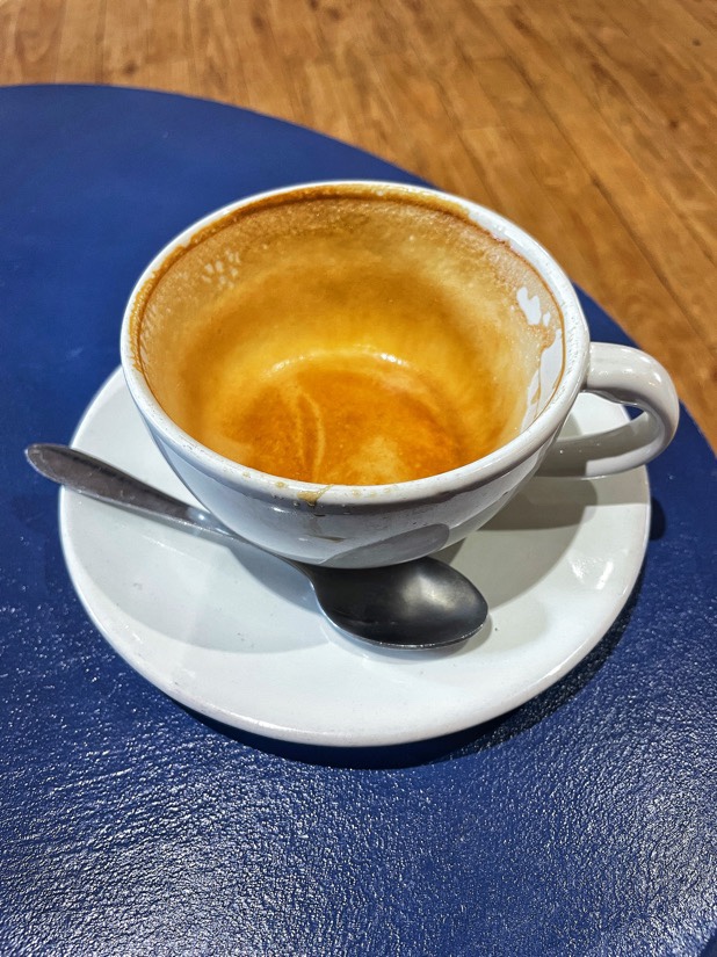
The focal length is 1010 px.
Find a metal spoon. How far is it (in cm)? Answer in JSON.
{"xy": [339, 593], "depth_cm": 25.3}
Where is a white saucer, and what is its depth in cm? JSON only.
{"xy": [316, 667], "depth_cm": 24.1}
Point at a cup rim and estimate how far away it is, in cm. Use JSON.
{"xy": [388, 490], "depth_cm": 21.3}
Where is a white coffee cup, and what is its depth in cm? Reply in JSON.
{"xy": [446, 493], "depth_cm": 21.5}
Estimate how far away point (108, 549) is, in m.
0.259
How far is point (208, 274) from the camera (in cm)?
28.0
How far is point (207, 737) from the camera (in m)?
0.250
